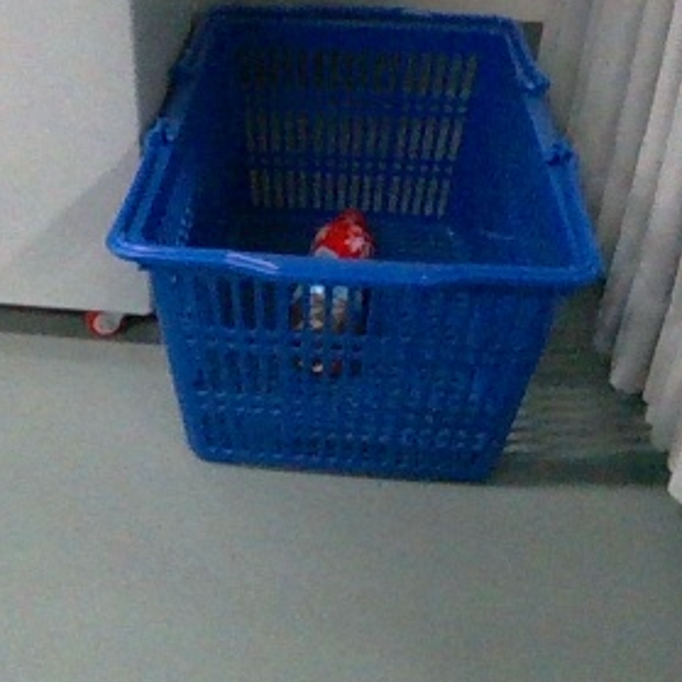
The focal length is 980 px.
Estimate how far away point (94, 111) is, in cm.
80.0
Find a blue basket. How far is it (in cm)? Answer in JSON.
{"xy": [387, 365], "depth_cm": 75.2}
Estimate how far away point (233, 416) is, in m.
0.80
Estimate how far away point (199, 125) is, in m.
0.86
